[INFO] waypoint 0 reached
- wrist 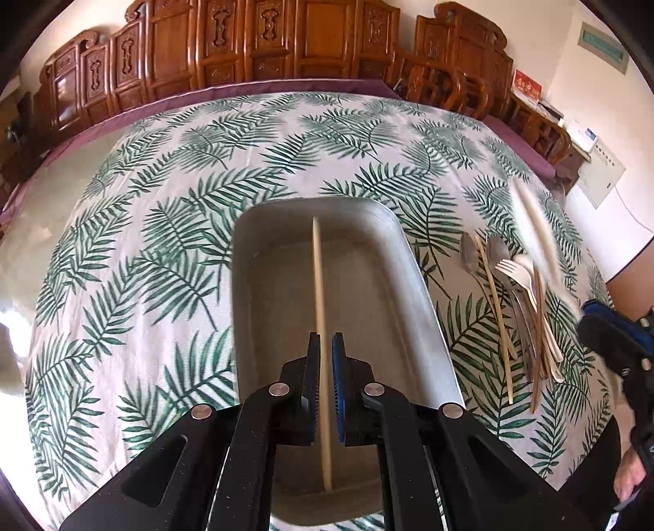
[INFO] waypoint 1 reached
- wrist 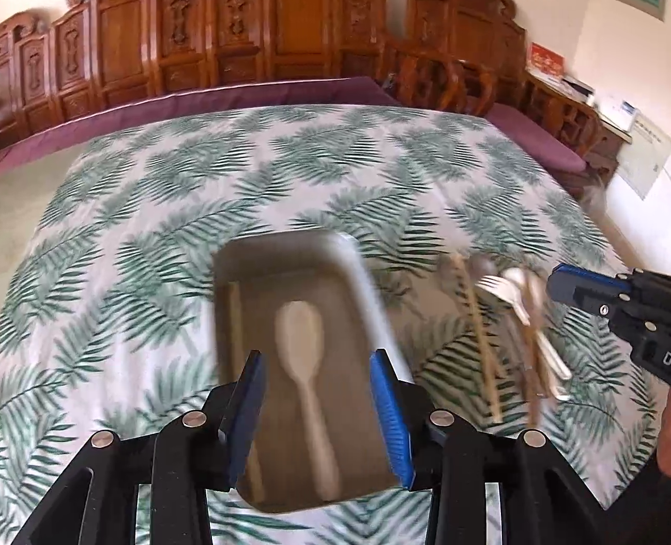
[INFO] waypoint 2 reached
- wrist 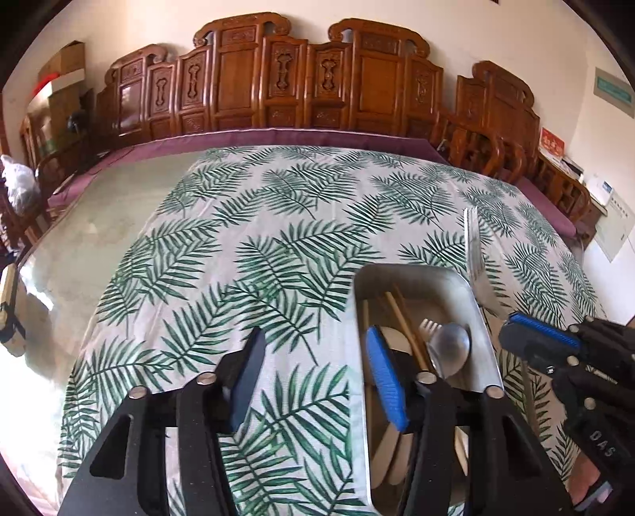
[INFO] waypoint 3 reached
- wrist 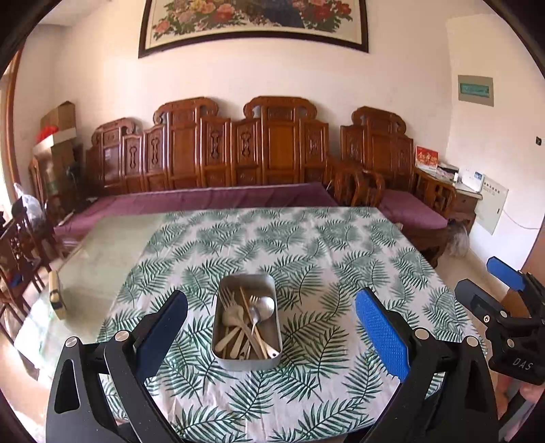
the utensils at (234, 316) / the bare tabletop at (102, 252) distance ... 59 centimetres
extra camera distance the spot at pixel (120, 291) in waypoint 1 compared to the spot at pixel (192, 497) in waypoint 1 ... 22 centimetres
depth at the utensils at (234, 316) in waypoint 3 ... 39 centimetres
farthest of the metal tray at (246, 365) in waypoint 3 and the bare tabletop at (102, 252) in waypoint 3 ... the bare tabletop
